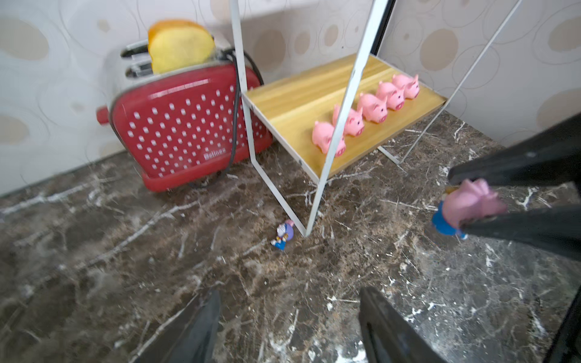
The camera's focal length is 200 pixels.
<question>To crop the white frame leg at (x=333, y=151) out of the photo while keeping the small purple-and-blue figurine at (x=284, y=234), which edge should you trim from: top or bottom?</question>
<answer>top</answer>
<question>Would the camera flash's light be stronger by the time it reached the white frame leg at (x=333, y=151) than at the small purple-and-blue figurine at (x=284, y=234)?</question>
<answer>yes</answer>
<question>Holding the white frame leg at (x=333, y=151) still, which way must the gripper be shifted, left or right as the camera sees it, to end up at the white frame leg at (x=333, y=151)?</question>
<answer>right</answer>
